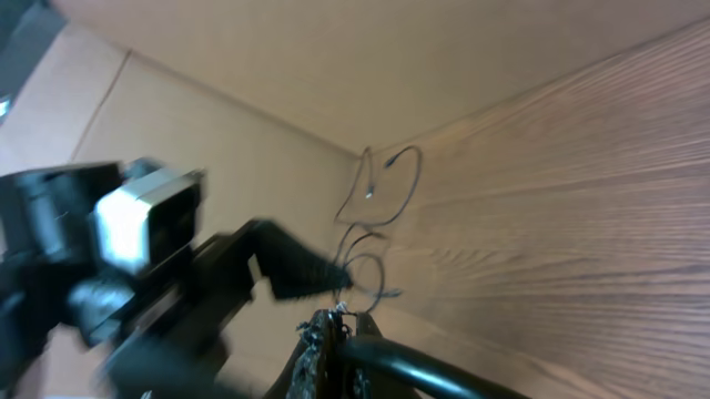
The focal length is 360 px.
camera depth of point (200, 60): 0.74 m
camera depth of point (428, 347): 0.57 m
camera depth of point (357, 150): 1.00 m
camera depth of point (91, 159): 0.83 m
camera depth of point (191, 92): 0.94 m
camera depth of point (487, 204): 0.55 m
